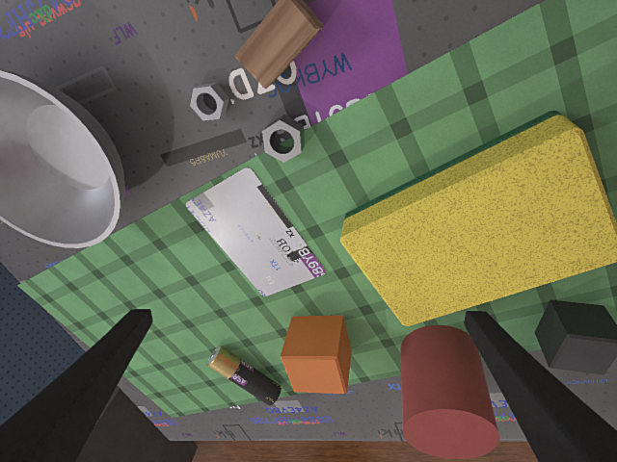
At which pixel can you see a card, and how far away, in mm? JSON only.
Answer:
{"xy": [255, 233], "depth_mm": 233}

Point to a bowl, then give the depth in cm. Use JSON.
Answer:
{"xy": [56, 166], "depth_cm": 22.9}

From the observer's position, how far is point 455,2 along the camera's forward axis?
150 mm

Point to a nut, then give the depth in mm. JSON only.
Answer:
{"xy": [279, 148], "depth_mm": 194}

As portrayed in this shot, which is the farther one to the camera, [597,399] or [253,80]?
[597,399]

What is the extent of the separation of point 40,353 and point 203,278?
1.453 ft

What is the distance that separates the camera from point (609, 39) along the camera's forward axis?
0.483 feet

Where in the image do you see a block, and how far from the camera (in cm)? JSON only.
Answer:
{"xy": [279, 40], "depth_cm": 15.7}

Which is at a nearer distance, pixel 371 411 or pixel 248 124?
pixel 248 124

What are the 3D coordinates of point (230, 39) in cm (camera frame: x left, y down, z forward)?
(3.7, -9.0, 17.4)

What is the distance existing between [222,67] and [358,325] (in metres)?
0.19

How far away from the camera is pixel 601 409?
10.47 inches

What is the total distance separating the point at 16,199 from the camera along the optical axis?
226 millimetres

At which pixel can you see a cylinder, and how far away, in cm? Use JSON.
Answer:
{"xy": [445, 395], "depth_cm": 20.7}

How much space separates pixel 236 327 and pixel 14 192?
0.17 meters

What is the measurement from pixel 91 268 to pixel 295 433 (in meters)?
0.25

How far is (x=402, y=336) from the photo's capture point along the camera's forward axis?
261mm

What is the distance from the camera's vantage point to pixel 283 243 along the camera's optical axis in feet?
0.77

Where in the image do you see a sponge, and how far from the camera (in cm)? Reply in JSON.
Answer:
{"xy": [487, 223], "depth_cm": 17.1}

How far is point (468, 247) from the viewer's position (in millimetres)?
180

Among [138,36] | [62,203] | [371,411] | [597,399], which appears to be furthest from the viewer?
[371,411]

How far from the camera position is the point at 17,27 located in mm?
189

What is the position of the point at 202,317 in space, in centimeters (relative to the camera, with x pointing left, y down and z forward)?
(8.3, 6.8, 29.0)
